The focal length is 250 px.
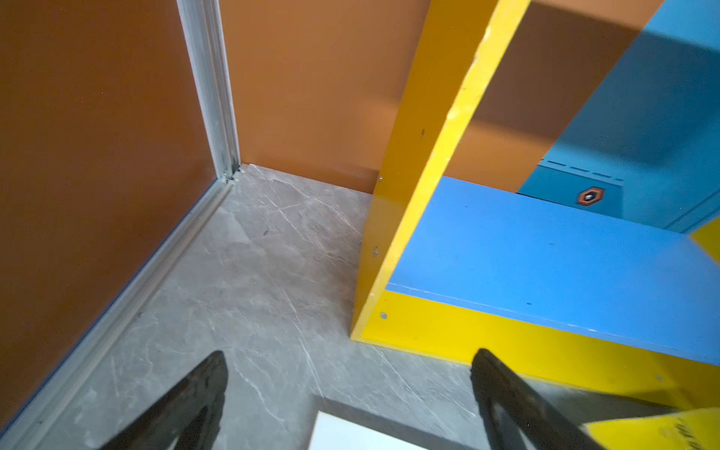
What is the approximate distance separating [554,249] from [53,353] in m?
0.590

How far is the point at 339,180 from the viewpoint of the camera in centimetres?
56.4

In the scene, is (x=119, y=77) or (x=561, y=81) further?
(x=561, y=81)

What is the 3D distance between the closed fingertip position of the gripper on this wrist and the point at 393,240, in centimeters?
12.0

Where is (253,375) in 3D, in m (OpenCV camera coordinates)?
(-0.116, 0.172, 0.299)

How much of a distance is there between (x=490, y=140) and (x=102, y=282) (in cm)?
62.5

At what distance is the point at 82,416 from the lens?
25.2 cm

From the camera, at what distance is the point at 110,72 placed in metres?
0.276

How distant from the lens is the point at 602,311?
26.9cm

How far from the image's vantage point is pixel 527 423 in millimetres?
69

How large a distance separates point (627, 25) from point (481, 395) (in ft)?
1.673

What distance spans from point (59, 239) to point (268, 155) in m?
0.349

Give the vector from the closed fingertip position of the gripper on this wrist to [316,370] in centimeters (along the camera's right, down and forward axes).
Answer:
(-4.2, 12.4, 22.0)

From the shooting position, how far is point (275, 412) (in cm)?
28.1

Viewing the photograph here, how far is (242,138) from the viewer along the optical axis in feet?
1.758

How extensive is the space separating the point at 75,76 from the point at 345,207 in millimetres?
386

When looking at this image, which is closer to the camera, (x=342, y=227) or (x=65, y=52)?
(x=65, y=52)

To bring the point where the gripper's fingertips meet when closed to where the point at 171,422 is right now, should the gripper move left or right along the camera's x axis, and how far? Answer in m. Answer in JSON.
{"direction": "left", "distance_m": 0.044}

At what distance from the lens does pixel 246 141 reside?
54.0 cm

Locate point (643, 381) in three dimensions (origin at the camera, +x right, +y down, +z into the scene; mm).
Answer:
(429, 220, 370)

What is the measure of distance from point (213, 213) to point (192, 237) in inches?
2.20

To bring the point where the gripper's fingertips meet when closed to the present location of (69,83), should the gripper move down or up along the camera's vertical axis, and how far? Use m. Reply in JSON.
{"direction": "up", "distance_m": 0.173}

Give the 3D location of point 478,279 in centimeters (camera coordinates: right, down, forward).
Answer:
(13.5, 5.8, 26.8)

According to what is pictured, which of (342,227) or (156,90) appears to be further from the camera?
(342,227)

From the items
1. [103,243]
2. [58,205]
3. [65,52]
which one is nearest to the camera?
[65,52]

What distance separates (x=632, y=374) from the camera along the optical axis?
37.3 cm

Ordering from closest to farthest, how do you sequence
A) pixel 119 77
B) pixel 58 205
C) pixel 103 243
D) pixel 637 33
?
pixel 58 205
pixel 119 77
pixel 103 243
pixel 637 33
